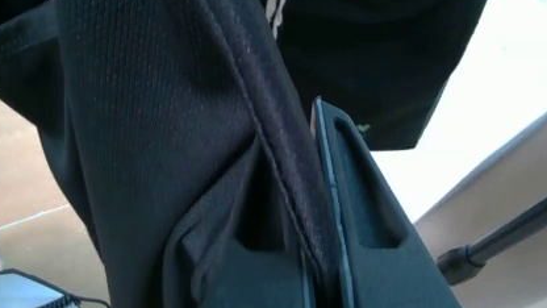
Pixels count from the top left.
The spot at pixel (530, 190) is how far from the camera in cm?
55.4
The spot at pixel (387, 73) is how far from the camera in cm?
59.6
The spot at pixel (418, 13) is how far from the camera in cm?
52.9
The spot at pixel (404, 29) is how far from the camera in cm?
54.9
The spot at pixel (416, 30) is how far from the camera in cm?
54.6
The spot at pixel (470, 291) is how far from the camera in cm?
74.7
